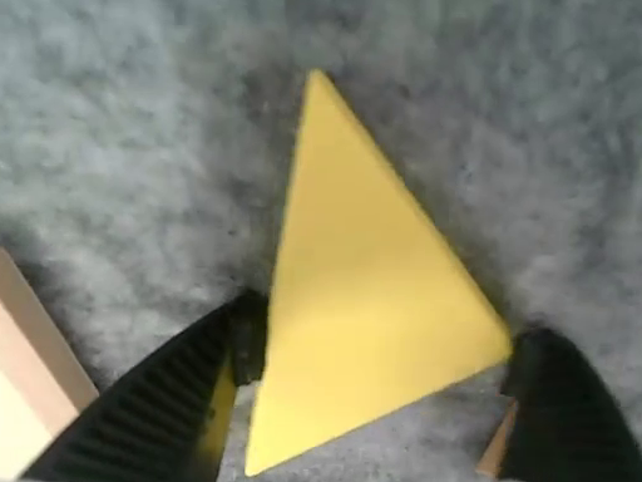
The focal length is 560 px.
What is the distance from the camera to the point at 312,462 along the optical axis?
0.486 feet

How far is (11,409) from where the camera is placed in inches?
5.11

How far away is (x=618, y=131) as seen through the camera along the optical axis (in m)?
0.09

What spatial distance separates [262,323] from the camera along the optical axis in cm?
11.3

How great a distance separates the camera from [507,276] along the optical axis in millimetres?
112

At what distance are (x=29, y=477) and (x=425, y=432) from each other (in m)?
0.09

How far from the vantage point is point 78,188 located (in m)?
0.10

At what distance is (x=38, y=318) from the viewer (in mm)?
110

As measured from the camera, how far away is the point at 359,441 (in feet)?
0.47

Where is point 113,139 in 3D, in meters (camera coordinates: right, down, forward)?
(-0.035, -0.017, 0.094)

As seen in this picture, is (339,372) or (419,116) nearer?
(419,116)

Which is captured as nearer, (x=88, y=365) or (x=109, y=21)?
(x=109, y=21)

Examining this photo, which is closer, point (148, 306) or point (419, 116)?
point (419, 116)

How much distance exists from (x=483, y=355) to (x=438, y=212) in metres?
0.03

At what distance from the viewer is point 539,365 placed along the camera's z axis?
0.10 meters

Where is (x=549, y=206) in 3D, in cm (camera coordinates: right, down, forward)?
(4.1, -0.6, 10.3)

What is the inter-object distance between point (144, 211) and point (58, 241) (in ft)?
0.06

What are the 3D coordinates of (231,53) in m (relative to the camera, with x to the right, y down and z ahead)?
(-0.014, -0.029, 0.086)

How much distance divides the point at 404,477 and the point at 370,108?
104 millimetres
